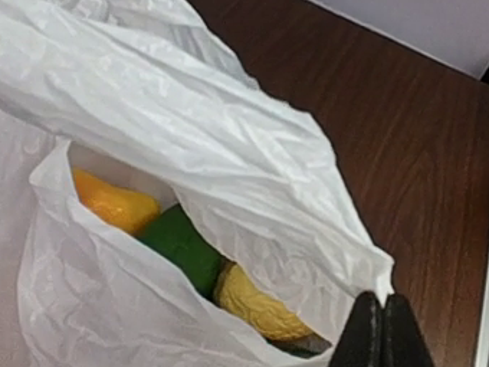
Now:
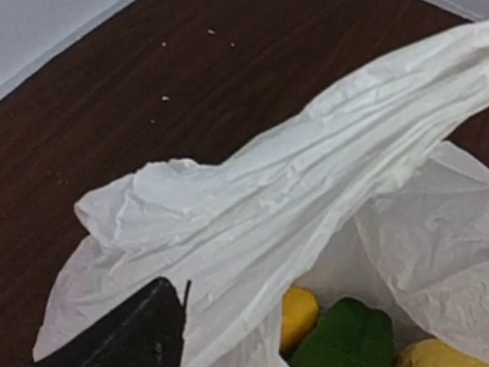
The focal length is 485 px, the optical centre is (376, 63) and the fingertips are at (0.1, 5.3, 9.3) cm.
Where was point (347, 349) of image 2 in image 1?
[180, 240]
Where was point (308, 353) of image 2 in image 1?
[151, 232]
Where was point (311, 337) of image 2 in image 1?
[154, 225]
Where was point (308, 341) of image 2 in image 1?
[152, 226]
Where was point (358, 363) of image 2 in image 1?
[187, 250]
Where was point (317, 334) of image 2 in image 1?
[160, 221]
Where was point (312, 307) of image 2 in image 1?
[154, 207]
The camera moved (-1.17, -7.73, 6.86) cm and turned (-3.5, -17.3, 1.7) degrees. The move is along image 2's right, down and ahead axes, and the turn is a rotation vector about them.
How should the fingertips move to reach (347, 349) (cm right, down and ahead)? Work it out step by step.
Match in image 1: (180, 240)
Lens distortion: too large to triangulate
Depth by eye ≈ 26.7 cm
Right of the camera ≈ -1.8 cm
Down from the camera ≈ 17.8 cm
Offset = (right, down, depth) − fingertips = (-1.8, 17.8, 26.7) − (0.1, 5.3, 9.3) = (-1.9, 12.5, 17.4) cm
Would the fingertips close on that exact spot? no
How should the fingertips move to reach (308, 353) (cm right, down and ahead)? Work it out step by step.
Match in image 1: (151, 232)
Lens distortion: too large to triangulate
Depth by eye ≈ 26.1 cm
Right of the camera ≈ -4.2 cm
Down from the camera ≈ 17.9 cm
Offset = (right, down, depth) − fingertips = (-4.2, 17.9, 26.1) − (0.1, 5.3, 9.3) = (-4.3, 12.6, 16.8) cm
Would the fingertips close on that exact spot? no
